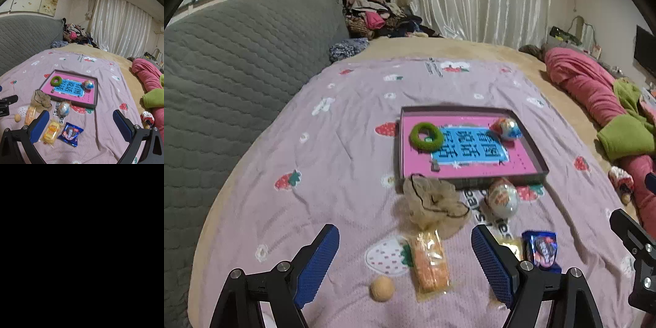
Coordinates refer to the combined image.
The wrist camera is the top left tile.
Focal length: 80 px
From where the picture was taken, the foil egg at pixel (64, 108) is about 27 cm away.
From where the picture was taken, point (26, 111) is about 26 cm away.
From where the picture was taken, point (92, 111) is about 34 cm away.
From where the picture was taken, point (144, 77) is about 63 cm away.
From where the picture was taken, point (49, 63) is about 62 cm away.
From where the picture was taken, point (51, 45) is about 117 cm away.
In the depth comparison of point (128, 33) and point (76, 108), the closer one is point (76, 108).
